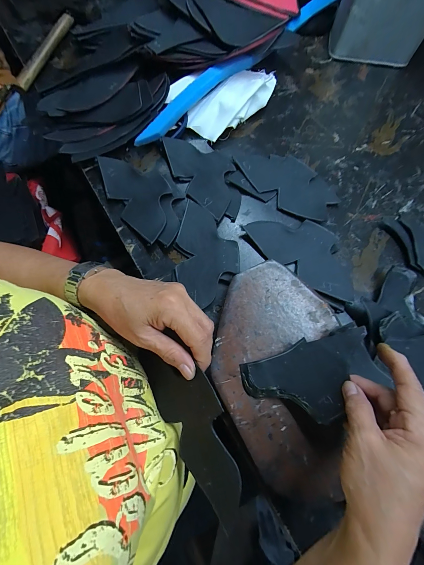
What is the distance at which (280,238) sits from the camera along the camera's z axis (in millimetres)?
369

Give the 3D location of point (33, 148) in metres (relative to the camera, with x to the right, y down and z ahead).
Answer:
(-0.458, -0.345, 0.635)

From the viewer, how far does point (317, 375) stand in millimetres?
272

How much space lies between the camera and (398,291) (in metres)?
0.340

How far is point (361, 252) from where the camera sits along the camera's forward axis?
14.54 inches

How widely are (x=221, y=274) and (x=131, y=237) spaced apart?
5.98 inches

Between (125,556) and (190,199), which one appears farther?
(190,199)

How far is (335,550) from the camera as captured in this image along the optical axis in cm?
18.3

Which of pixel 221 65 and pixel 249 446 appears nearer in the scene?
pixel 249 446

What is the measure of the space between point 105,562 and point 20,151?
31.84 inches

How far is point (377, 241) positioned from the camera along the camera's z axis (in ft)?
1.231

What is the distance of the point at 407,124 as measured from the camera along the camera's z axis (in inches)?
17.37

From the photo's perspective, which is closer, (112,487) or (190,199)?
(112,487)

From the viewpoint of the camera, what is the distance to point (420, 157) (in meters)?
0.423

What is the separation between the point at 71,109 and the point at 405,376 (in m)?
0.616

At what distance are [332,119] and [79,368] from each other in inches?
21.50

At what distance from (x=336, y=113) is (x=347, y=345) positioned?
0.429m

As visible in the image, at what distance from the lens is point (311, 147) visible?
0.429 meters

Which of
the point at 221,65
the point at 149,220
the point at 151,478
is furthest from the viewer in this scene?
the point at 221,65

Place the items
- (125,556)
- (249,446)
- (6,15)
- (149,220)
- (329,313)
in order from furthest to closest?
(6,15), (149,220), (329,313), (249,446), (125,556)

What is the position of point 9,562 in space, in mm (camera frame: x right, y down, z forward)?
(-99, 137, 121)

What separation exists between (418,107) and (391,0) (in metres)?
0.171

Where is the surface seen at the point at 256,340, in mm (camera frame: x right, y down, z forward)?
(56, 73, 313)
